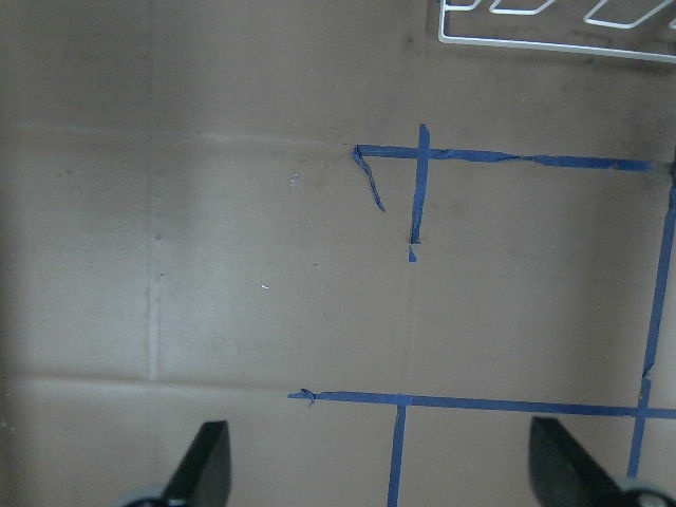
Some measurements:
Estimate depth: the point at (552,91). Around 44.9 cm.
Using depth, how far is the point at (552,91) from the point at (308,222)? Around 25.5 cm.
If I drew a straight line from the point at (241,338) to the point at (445,353), how long would it be? Around 20.1 cm.
what is distance of the point at (241,338) to the camera Around 48.2 cm.
Need depth of the point at (308,222) from the camera. Around 46.6 cm.
How far is the point at (13,345) from the point at (243,213)? Around 26.6 cm.
What's the camera depth reading for the point at (13,345)? Around 48.4 cm.
Please report the distance between the lens and the point at (350,138). Around 45.6 cm.
